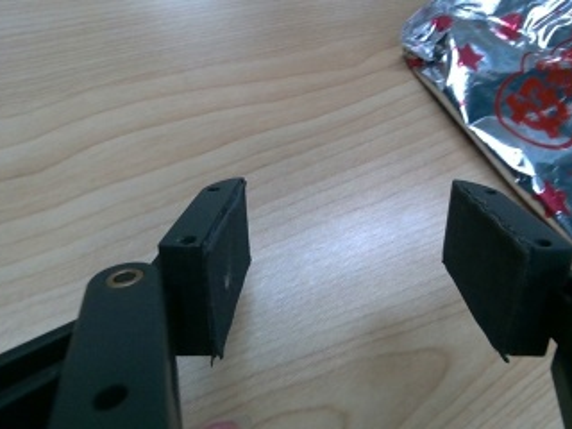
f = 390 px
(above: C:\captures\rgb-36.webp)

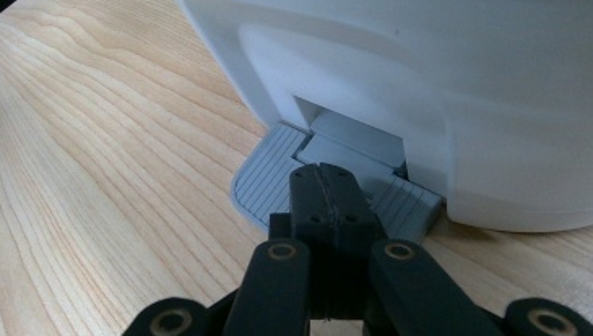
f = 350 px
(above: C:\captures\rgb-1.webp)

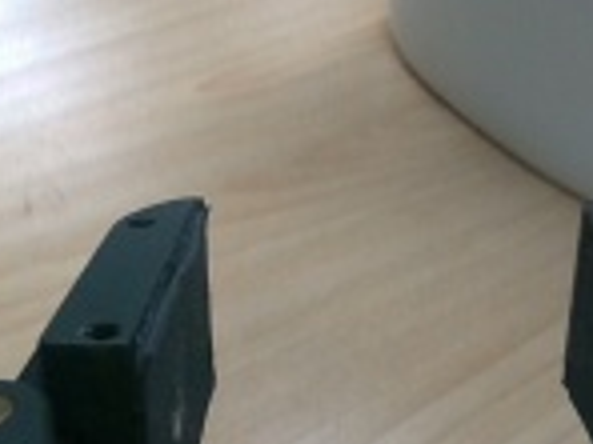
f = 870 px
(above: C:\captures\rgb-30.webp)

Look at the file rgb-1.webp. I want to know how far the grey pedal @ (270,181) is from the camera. About 129 millimeters
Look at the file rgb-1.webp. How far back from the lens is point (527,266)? About 98 millimeters
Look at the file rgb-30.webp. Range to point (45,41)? About 359 millimeters
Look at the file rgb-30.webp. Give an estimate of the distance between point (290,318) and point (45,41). About 171 millimeters
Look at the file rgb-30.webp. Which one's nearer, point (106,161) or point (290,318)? Point (290,318)
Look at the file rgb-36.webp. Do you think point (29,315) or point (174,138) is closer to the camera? Point (29,315)
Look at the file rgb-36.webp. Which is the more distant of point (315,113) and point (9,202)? Point (315,113)
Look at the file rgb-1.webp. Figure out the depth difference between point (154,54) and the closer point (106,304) About 94 millimeters
